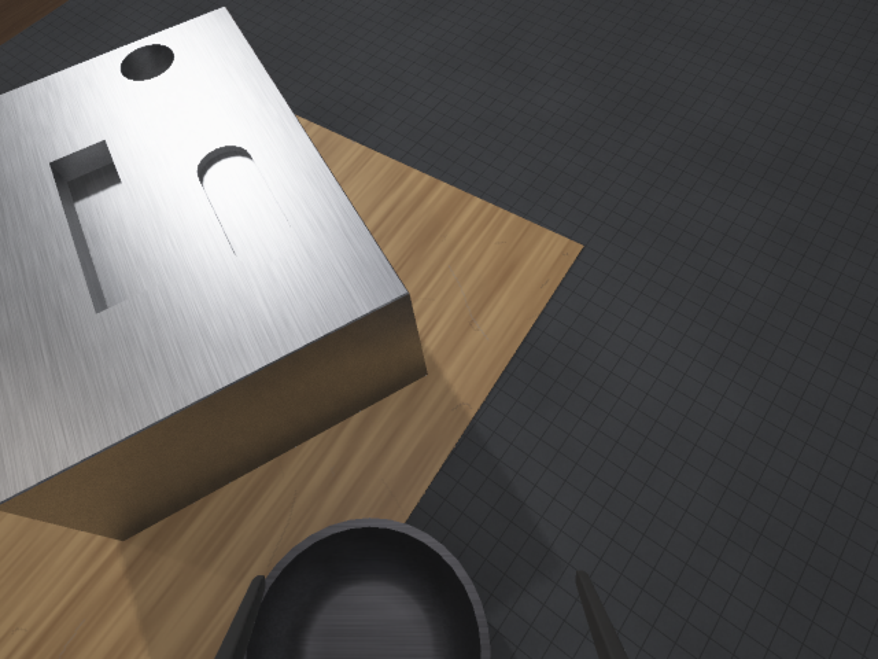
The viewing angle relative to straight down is 28 degrees.
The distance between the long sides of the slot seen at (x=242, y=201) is 2.1 cm.
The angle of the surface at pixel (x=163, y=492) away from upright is 0 degrees.
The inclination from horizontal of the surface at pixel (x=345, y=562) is 40 degrees.
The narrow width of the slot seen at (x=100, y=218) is 2.3 cm.
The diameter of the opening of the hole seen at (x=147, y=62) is 2.4 cm.
